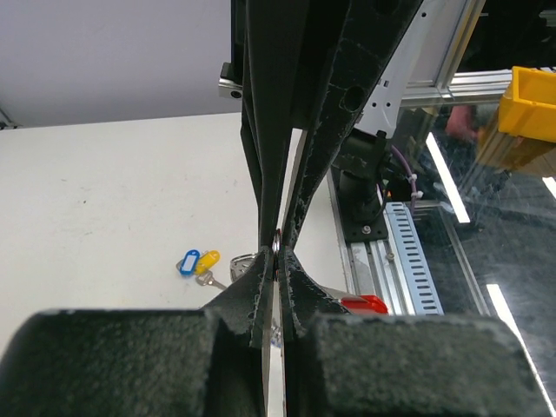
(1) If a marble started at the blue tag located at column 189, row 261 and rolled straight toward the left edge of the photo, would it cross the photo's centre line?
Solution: no
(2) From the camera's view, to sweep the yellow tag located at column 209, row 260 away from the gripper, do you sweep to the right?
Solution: no
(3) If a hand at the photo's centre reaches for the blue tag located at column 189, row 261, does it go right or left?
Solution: left
